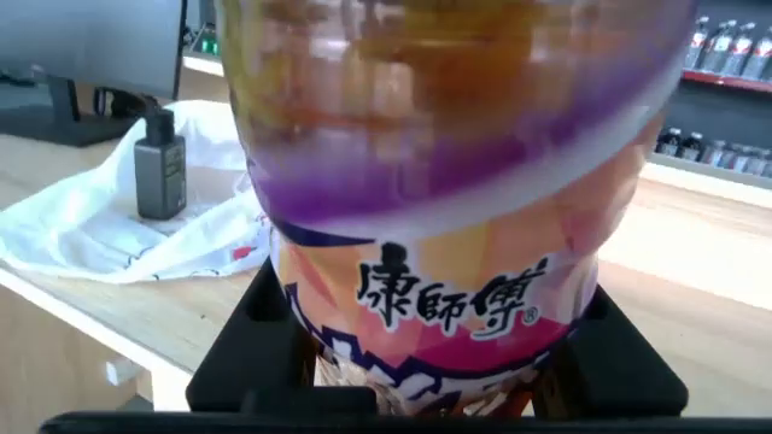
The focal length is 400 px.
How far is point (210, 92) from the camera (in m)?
0.86
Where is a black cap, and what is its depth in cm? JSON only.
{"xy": [159, 128], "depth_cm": 49.2}
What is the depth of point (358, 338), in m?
0.07
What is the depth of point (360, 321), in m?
0.07
